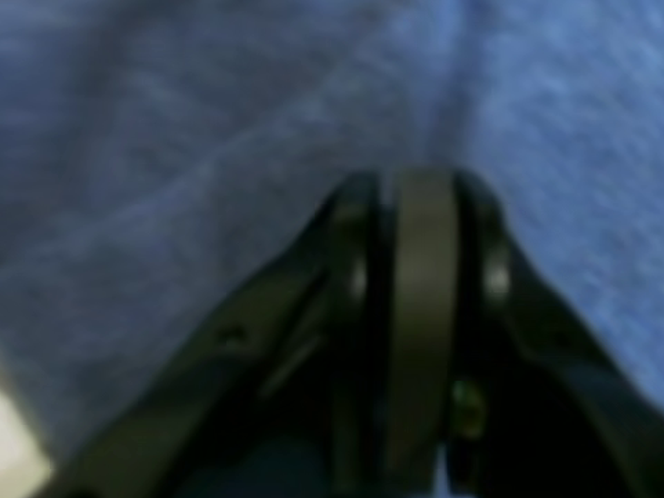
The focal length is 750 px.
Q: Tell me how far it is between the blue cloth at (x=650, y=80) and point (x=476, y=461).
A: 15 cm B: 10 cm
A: B: 10 cm
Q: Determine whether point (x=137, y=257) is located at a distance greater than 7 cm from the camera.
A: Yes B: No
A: A: Yes
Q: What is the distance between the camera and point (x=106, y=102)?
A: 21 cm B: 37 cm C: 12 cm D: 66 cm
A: C: 12 cm
